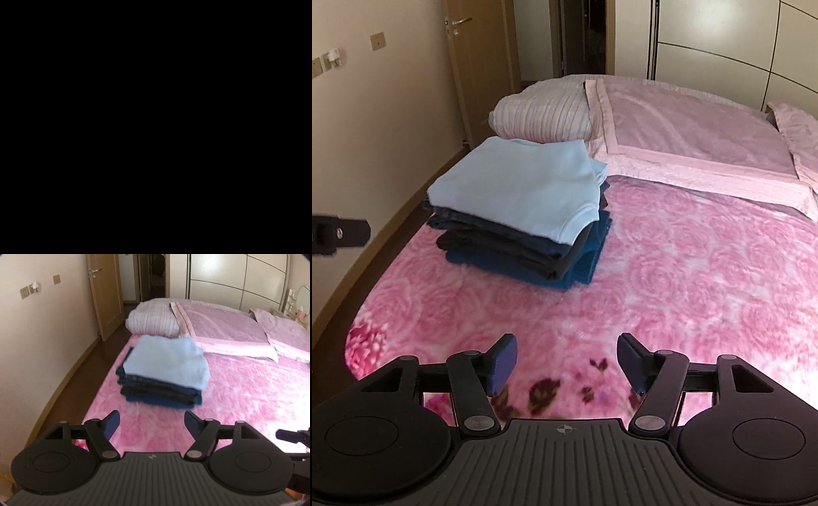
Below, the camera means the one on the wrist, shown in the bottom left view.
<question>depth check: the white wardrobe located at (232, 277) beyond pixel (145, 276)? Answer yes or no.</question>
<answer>No</answer>
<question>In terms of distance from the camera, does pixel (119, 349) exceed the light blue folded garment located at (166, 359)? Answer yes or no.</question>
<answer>Yes</answer>
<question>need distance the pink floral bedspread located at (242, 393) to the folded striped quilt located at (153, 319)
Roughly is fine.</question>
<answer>Around 678 millimeters, point to point.</answer>
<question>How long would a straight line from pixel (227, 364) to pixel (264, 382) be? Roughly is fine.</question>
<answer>Looks like 263 millimeters.</answer>
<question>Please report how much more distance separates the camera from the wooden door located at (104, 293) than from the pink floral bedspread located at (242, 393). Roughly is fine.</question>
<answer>It's 1090 millimeters farther away.</answer>
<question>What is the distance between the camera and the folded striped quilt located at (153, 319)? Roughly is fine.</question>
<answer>About 860 millimeters from the camera.</answer>
